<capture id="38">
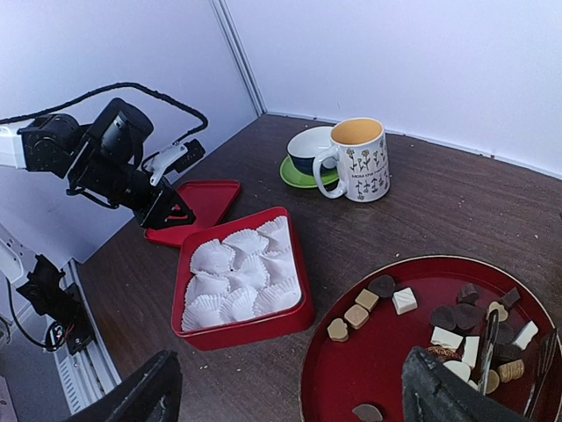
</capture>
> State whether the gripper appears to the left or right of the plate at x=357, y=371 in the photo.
left
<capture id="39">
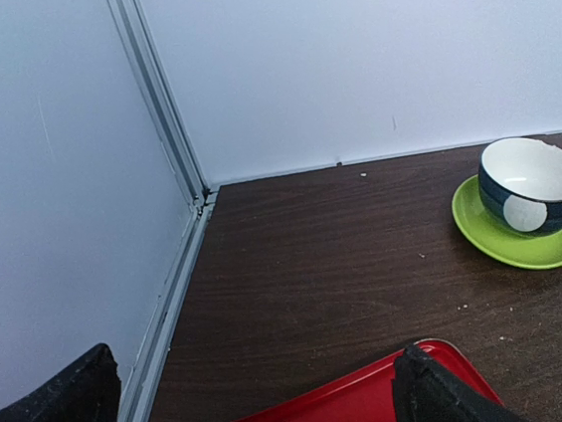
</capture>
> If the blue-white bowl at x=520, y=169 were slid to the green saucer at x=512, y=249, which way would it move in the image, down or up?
down
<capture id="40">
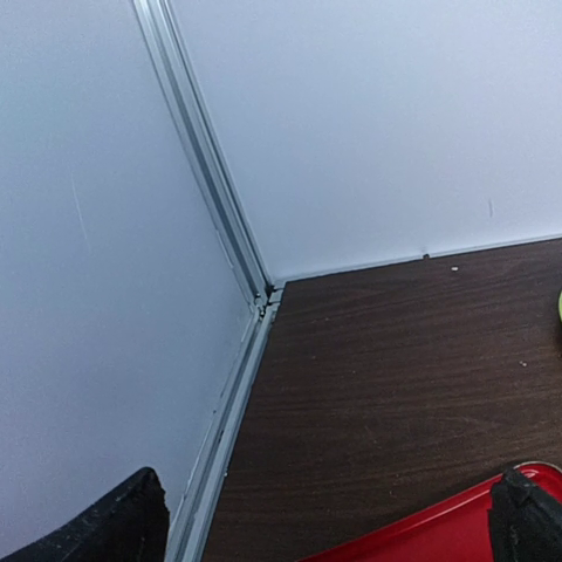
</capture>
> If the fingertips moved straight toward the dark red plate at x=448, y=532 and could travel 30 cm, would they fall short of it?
No
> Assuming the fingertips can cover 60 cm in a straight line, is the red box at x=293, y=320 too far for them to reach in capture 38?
No
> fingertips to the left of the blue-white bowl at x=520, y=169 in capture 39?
Yes
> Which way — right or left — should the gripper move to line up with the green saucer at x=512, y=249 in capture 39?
right
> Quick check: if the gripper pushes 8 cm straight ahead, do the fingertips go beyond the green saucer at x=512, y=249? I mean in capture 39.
No
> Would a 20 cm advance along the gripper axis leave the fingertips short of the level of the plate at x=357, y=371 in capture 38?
No
